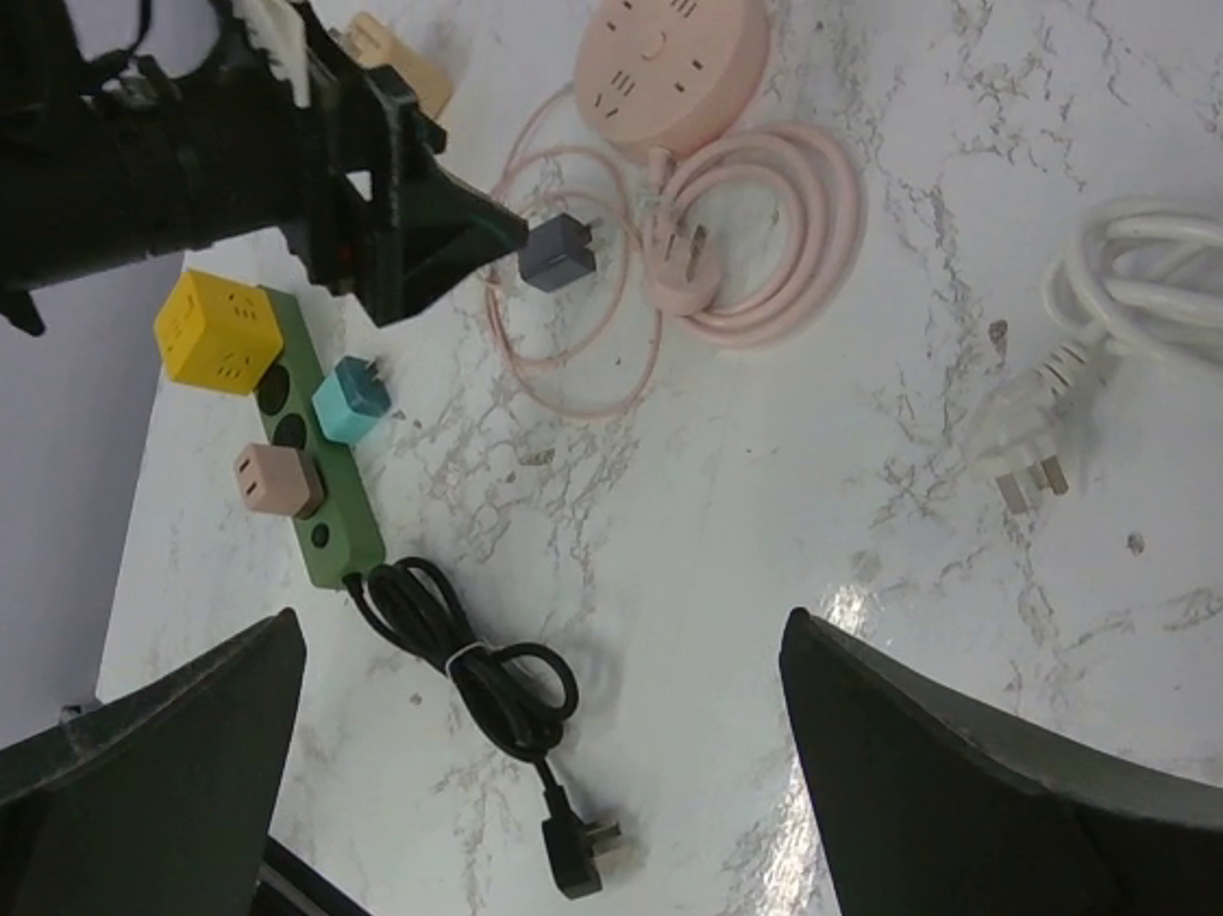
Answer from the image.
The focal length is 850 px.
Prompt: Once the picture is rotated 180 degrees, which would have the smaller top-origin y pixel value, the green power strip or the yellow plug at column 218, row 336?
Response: The green power strip.

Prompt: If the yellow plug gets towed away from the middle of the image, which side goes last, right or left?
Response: Right.

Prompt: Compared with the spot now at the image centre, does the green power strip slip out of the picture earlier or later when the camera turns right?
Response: Earlier.

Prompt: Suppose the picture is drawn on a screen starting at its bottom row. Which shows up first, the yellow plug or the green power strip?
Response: The green power strip.

